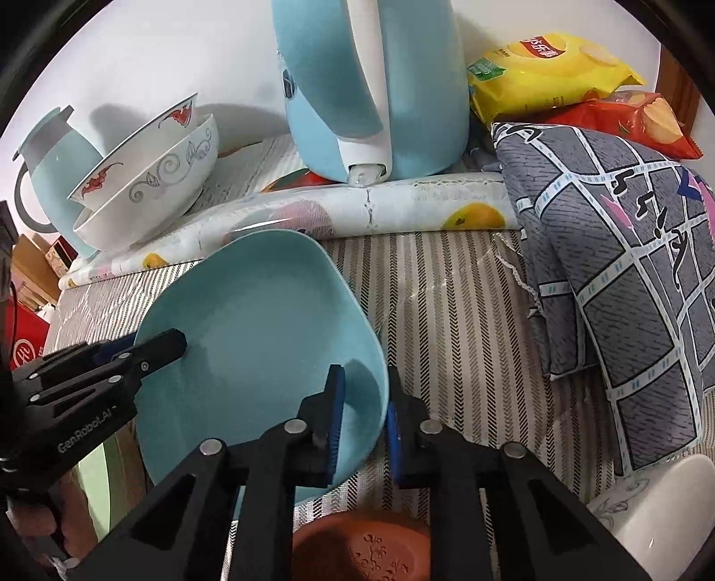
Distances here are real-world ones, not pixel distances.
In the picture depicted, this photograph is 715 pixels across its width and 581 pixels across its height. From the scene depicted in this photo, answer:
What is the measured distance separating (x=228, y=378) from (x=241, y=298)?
0.05 m

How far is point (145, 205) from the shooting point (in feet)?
0.53

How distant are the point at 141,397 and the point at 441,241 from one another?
208 mm

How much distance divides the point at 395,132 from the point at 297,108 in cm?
7.1

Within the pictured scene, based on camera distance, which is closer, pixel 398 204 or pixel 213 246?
pixel 398 204

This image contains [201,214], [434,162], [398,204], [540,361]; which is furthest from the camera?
[201,214]

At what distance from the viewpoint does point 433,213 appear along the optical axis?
5.67 inches

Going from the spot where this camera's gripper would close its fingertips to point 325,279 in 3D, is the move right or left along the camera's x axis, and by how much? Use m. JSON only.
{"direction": "left", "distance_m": 0.020}

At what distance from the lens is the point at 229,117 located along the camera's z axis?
0.26 meters

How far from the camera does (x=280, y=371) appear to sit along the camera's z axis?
5.42 inches

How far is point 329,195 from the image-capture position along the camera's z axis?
0.15m

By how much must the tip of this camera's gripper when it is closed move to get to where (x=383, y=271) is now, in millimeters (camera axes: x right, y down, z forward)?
(10, -55, 28)

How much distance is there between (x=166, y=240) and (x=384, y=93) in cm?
19.5

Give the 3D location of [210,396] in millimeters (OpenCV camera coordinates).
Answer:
(-90, 54, 137)

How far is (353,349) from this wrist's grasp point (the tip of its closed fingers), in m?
0.02

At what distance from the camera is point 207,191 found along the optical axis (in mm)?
244

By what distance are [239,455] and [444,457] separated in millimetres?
57

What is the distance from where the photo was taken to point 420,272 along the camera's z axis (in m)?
0.15

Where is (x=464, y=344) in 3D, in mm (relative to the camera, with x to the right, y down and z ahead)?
(50, 20, 129)

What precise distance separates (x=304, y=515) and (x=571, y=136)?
0.770 ft

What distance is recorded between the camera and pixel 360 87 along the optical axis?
88mm

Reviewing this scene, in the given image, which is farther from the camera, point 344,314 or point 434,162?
point 434,162

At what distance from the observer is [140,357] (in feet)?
0.37

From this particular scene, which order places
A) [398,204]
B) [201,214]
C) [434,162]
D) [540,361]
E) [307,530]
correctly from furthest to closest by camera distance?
[201,214]
[434,162]
[398,204]
[540,361]
[307,530]

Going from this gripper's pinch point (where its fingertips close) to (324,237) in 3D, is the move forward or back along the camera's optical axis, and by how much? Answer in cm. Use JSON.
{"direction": "forward", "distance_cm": 3.4}

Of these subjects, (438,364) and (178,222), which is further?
(178,222)

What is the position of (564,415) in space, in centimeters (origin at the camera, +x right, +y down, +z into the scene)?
(10.0, 5.6, 10.1)
